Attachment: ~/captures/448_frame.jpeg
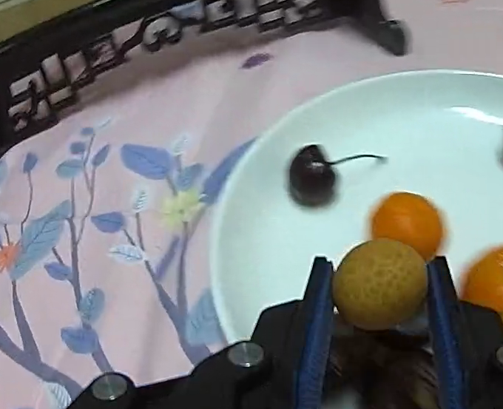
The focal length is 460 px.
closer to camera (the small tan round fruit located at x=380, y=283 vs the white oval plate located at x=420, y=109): The small tan round fruit.
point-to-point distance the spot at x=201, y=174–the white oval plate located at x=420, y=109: 148 mm.
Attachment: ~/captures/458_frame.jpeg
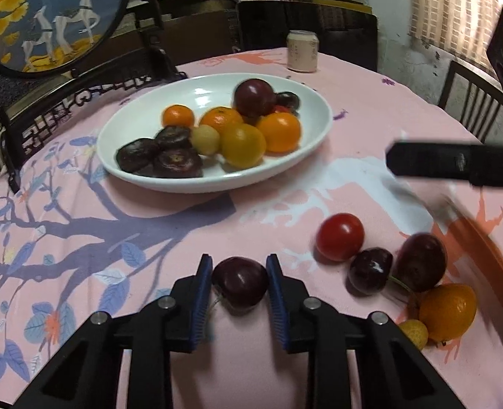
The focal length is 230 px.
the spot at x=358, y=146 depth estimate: 225 mm.
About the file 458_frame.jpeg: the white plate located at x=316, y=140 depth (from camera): 168 mm.
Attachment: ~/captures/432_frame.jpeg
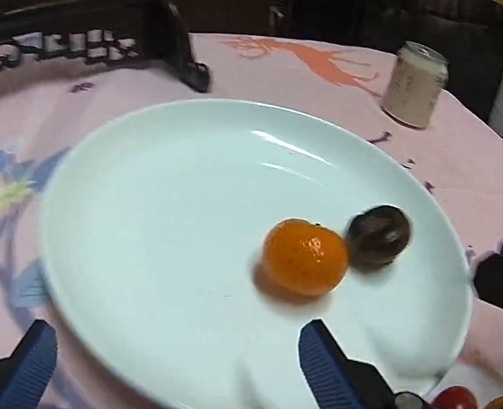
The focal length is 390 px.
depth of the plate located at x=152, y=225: 227 mm.
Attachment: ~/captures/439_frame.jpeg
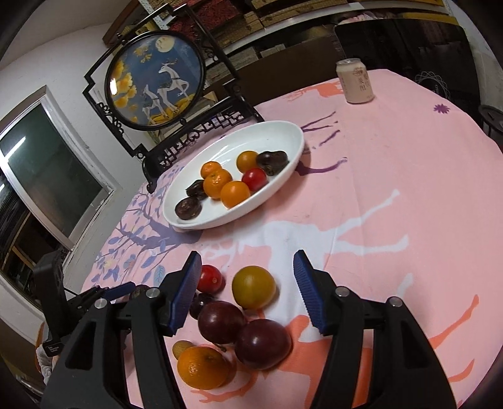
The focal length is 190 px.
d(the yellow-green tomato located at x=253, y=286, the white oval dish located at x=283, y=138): 255 mm.
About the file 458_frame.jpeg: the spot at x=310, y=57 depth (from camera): 384 mm.
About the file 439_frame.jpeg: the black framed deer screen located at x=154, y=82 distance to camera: 413 mm.
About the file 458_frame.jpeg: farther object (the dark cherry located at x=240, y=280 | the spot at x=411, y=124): The spot at x=411, y=124.
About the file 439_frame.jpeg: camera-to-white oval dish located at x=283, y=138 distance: 315 mm.
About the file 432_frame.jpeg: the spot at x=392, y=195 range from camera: 285 mm.
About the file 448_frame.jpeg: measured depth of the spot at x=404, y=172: 256 mm.
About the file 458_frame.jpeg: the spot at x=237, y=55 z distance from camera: 537 mm.
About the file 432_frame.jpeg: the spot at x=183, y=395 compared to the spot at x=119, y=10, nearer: The spot at x=183, y=395.
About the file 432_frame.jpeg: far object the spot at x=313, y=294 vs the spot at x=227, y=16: The spot at x=227, y=16.
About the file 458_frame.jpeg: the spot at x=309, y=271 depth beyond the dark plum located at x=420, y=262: 35 mm.
